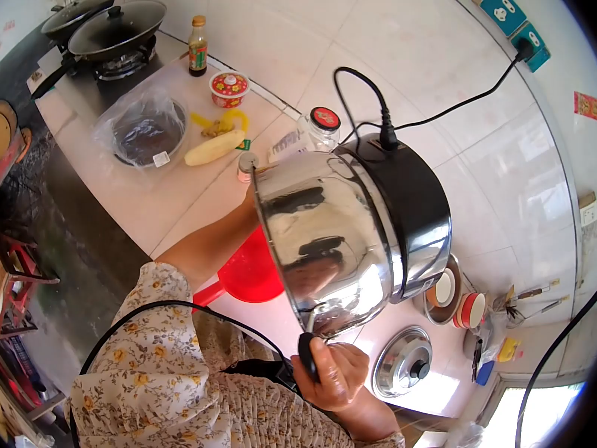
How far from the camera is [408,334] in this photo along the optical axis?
674mm

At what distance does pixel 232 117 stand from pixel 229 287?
483 mm

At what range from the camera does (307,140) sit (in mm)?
554

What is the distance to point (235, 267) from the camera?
0.51 meters

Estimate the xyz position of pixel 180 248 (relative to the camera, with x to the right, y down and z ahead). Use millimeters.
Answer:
(-167, 38, 298)

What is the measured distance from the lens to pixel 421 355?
2.046 feet

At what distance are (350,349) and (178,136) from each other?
0.54m

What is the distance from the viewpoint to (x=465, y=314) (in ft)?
2.10

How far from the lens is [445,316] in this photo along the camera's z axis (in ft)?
2.24

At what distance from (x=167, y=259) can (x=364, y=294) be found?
0.26 m

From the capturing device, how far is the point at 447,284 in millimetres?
695

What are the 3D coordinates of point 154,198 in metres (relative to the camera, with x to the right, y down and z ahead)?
(-0.352, -0.060, 0.488)

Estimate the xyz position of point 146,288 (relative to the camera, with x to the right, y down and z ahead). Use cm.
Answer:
(-17.5, 8.0, 22.0)

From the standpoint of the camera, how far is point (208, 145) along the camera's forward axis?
1.744 feet

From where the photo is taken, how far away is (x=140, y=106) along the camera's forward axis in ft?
1.23
